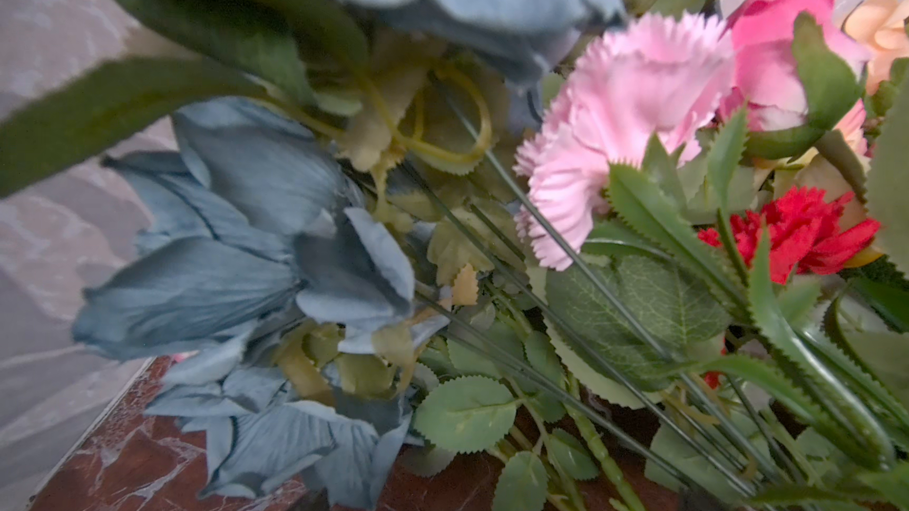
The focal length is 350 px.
Suppose the pink carnation at 651,79 and the red flower at 799,218 trade spots. Would the pink carnation at 651,79 then be the one farther left in the image?
no
To approach the red flower at 799,218 from its side facing toward the gripper, should you come in from the left or right, in the camera's view?
left
Does hugging the right side of the frame give more or less clearance from the pink carnation at 651,79 than hugging the left side?
less
If this image were a map with north pointing up, which of the pink carnation at 651,79 or the red flower at 799,218 would lie further north?
the pink carnation
